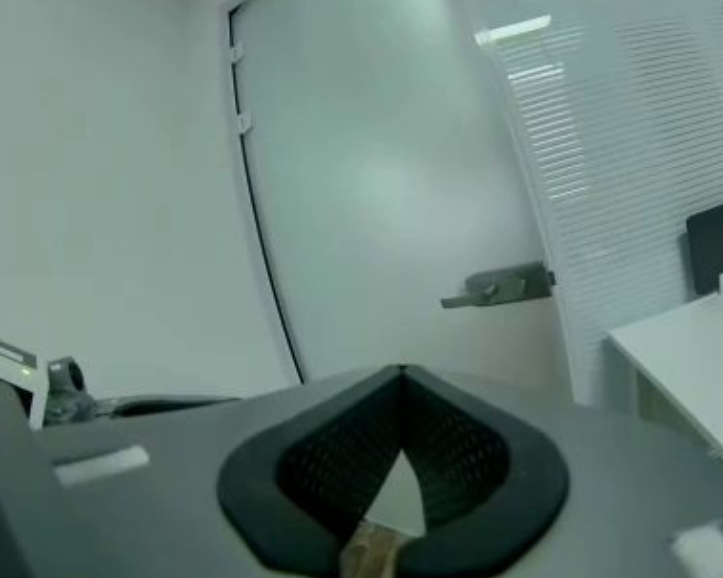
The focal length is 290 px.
distance camera to the handle at (500, 288) (m): 0.733
the spot at pixel (618, 18) depth estimate (m): 0.399
estimated 3D distance, the handle at (500, 288) to the spot at pixel (626, 343) (m): 0.355
the spot at pixel (626, 366) depth (from camera) (m): 0.637
camera depth of the spot at pixel (176, 66) (m): 0.922
the spot at pixel (626, 343) observed depth (m): 0.541
depth at the spot at pixel (425, 301) (m): 0.824
